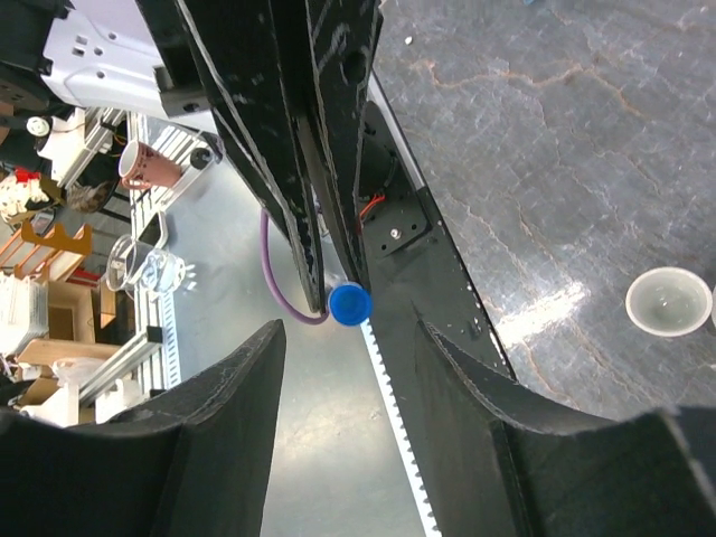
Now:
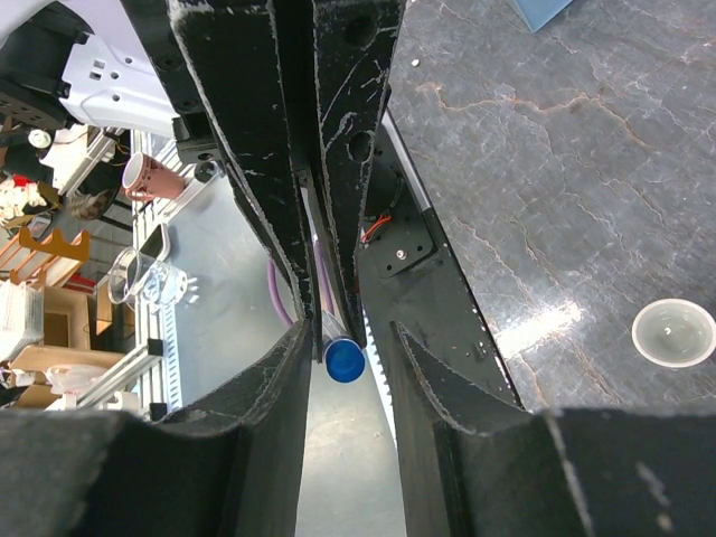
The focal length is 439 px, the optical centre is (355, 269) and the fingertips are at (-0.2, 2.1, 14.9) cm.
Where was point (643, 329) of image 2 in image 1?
[637, 300]
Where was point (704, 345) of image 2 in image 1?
[698, 312]
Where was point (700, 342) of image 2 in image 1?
[695, 311]
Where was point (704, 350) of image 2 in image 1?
[698, 318]
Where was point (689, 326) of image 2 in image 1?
[684, 294]
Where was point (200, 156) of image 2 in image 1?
[186, 106]
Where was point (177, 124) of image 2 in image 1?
[160, 74]
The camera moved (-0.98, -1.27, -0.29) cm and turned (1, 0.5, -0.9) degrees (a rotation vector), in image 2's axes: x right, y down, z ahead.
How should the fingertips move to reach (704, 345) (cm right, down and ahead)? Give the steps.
Match in image 1: (698, 312)
Lens distortion: small
Without the rotation = (698, 312) rotated by (-1, -0.5, 0.9) degrees = (692, 325)
Shift in y = 325 − 345 = -20 px
Pixels from centre = 325 − 269 = 56 px
Depth = (focal length × move down − pixels from centre × move ahead) / shift = (439 × (-1.27) − 56 × (-0.29)) / (-20) = (-557.53 − (-16.24)) / (-20) = -541.29 / (-20) = 27.1 cm
Right of the camera ≈ 21.8 cm
Down from the camera ≈ 4.8 cm
From the fingertips = (right, down, depth) − fingertips = (21.8, 4.8, 27.1) − (-0.2, 2.1, 14.9) = (22.0, 2.7, 12.2) cm
Between the fingers? no
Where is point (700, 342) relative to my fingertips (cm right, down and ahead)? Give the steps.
Match in image 1: (695, 311)
Lens distortion: small, but the shift is too small to rely on once the turn is undone
Depth by eye ≈ 27.7 cm
Right of the camera ≈ 22.1 cm
Down from the camera ≈ 4.7 cm
From the fingertips = (right, down, depth) − fingertips = (22.1, 4.7, 27.7) − (-0.2, 2.1, 14.9) = (22.3, 2.6, 12.8) cm
Between the fingers? no
